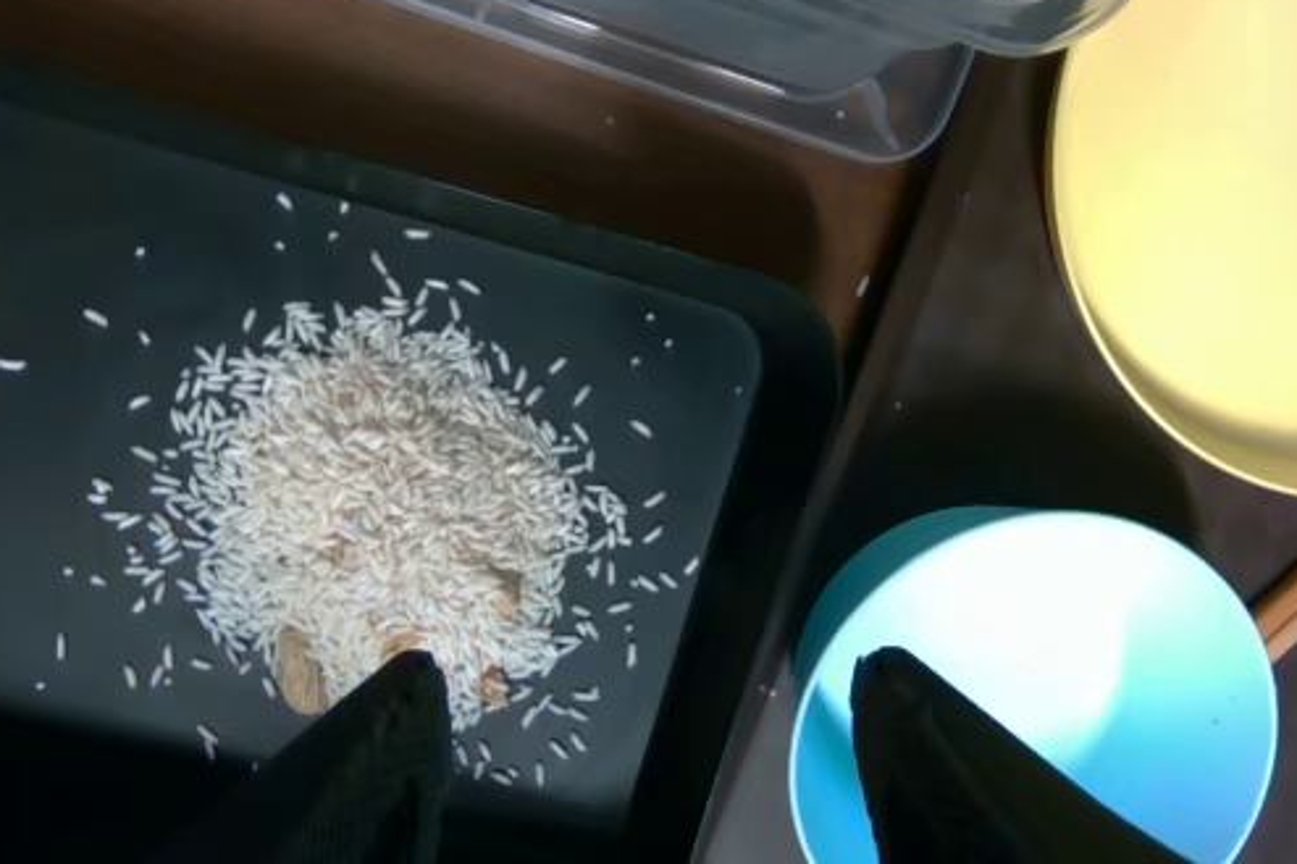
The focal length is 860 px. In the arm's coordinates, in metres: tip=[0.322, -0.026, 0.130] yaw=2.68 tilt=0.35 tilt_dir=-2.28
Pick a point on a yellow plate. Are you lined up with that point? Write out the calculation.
Yellow plate: pixel (1264, 185)
Where the gripper would land: (595, 458)
Offset right in the image ≈ 0.180 m
Offset up in the image ≈ 0.075 m
Image right, in the arm's axes = (cos(yaw), sin(yaw)) = (cos(2.68), sin(2.68)) = (-0.895, 0.445)
Image up, in the arm's axes = (-sin(yaw), cos(yaw)) = (-0.445, -0.895)
Move = offset right × image right + offset up × image up = 0.180 × (-0.895, 0.445) + 0.075 × (-0.445, -0.895) = (-0.194, 0.013) m
Goal = tip + move = (0.322, -0.026) + (-0.194, 0.013) = (0.128, -0.013) m
Length of the move = √((-0.194)² + 0.013²) = 0.194 m
Lined up (within 0.02 m)? 0.194 ≥ 0.02, so no
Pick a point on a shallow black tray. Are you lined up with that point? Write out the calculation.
Shallow black tray: pixel (56, 768)
Where the gripper would land: (595, 458)
Offset right in the image ≈ -0.148 m
Offset up in the image ≈ -0.087 m
Image right, in the arm's axes = (cos(yaw), sin(yaw)) = (cos(2.68), sin(2.68)) = (-0.895, 0.445)
Image up, in the arm's axes = (-sin(yaw), cos(yaw)) = (-0.445, -0.895)
Move = offset right × image right + offset up × image up = -0.148 × (-0.895, 0.445) + (-0.087) × (-0.445, -0.895) = (0.171, 0.012) m
Goal = tip + move = (0.322, -0.026) + (0.171, 0.012) = (0.493, -0.014) m
Length of the move = √(0.171² + 0.012²) = 0.171 m
Lined up (within 0.02 m)? 0.171 ≥ 0.02, so no
